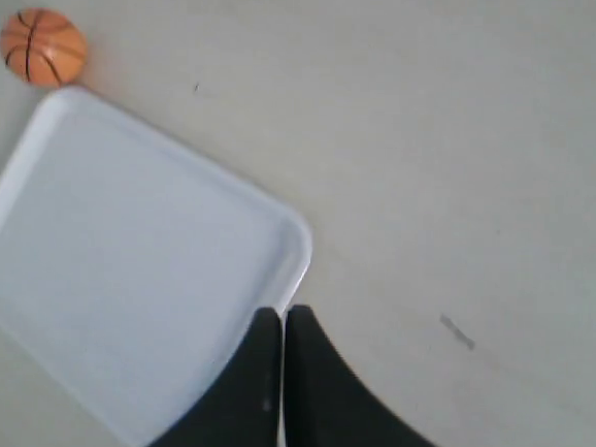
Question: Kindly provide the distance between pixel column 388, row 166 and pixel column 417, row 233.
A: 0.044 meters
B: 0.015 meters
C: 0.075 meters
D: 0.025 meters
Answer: A

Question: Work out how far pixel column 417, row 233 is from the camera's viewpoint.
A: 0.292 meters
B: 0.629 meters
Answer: A

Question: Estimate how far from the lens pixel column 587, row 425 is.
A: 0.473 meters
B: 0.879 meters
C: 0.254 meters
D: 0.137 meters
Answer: C

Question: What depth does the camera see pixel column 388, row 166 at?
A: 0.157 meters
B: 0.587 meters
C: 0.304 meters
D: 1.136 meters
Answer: C

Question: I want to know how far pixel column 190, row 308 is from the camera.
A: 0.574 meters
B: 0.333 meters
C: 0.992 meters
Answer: B

